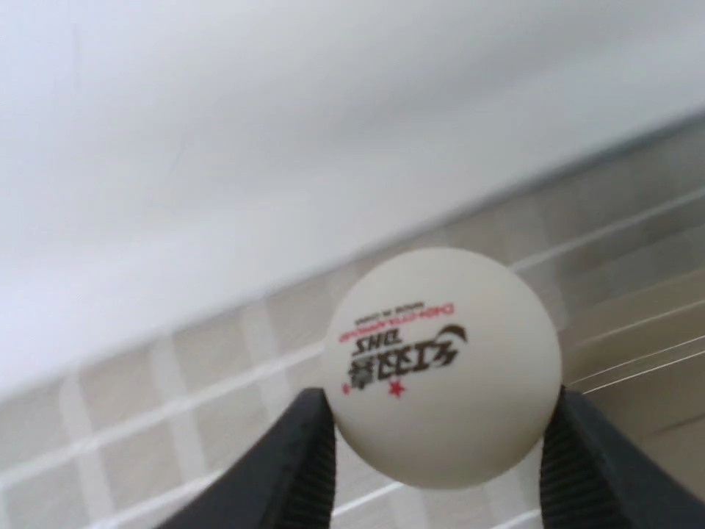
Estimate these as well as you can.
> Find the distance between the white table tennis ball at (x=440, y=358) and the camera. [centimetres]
9.9 cm
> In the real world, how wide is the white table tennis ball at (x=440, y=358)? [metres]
0.038 m
